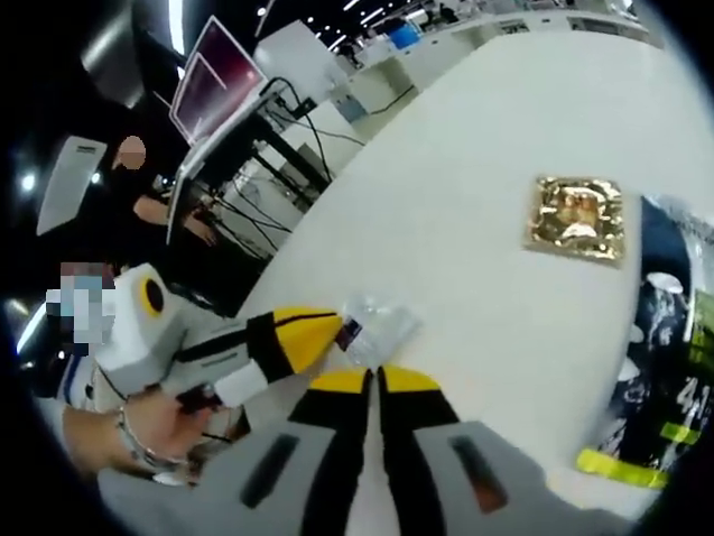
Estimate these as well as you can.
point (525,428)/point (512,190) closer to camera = point (525,428)
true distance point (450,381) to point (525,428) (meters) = 0.047
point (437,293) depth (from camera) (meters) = 0.133
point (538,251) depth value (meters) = 0.101
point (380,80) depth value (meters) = 2.683
